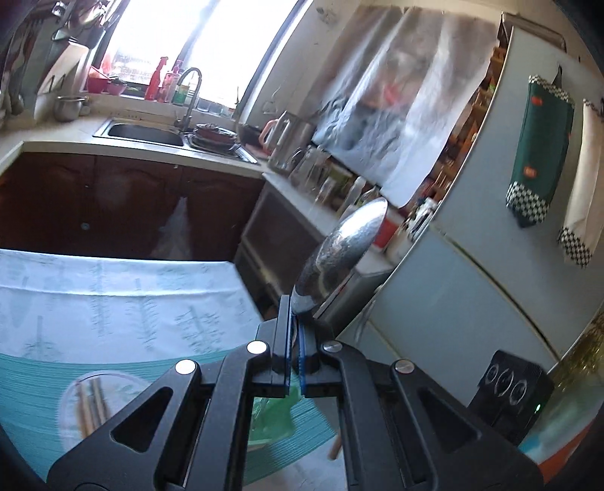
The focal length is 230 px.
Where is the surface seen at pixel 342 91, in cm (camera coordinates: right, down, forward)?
(25.5, -81.7, 109.9)

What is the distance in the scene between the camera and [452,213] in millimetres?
479

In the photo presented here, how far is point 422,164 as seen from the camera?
2.456 feet

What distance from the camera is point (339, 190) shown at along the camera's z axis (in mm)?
998

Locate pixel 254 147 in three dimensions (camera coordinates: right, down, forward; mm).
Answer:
(-245, -525, 1271)

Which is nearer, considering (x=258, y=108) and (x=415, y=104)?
(x=415, y=104)

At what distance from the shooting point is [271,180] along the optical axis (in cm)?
97.6

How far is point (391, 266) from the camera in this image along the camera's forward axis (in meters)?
0.794

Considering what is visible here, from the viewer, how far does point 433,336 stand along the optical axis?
0.490 m

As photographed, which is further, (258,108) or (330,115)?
(258,108)

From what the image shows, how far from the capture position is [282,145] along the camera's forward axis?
1057 mm

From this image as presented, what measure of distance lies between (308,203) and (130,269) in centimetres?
70.9

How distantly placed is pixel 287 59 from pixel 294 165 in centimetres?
79.8

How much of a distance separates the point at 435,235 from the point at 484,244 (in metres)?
0.134

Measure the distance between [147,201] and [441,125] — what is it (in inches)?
48.52

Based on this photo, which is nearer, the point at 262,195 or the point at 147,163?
the point at 147,163

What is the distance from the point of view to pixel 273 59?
114.8 centimetres

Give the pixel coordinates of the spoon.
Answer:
[342,251]
